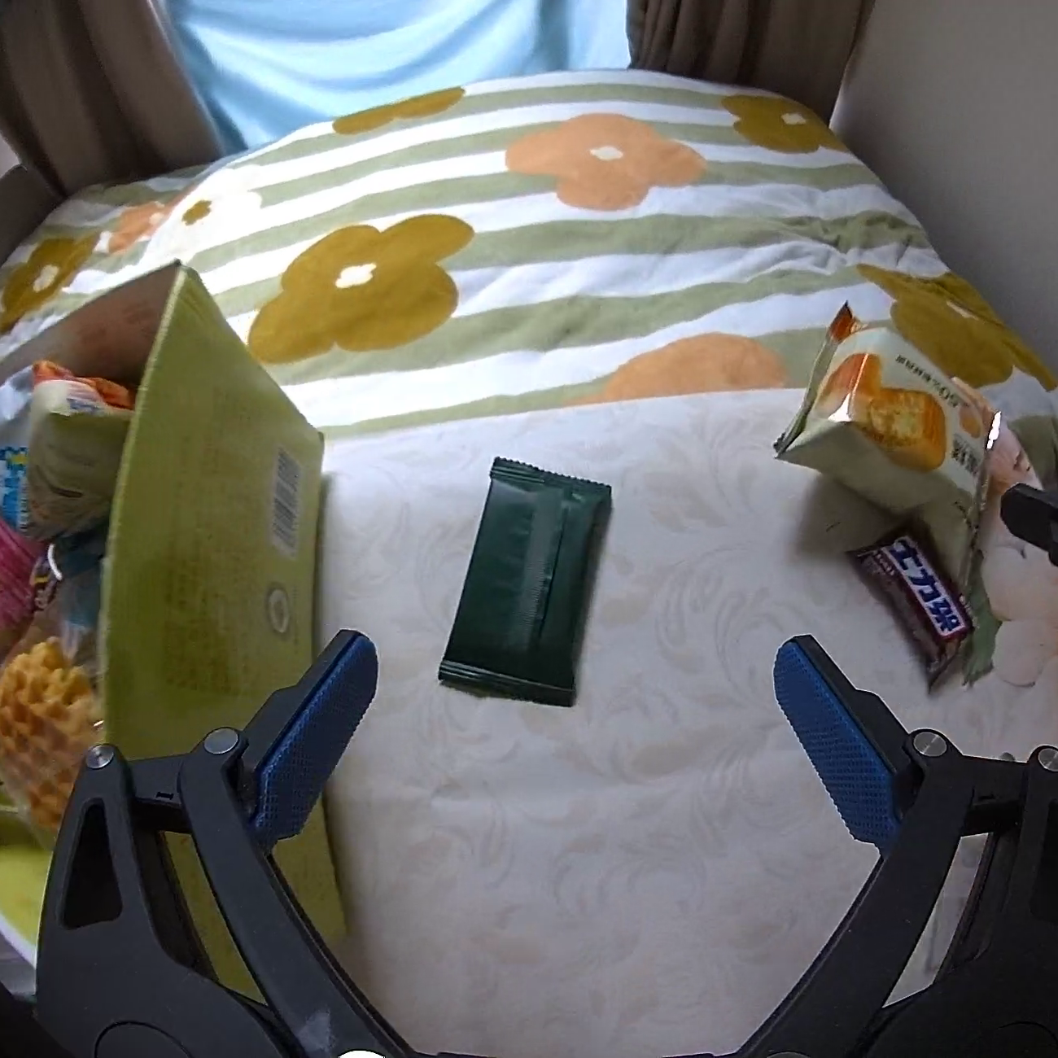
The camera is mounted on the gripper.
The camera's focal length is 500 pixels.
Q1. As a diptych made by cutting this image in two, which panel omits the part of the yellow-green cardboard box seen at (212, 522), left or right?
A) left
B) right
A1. B

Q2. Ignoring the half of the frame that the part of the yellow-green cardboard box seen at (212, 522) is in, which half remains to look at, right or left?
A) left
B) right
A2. B

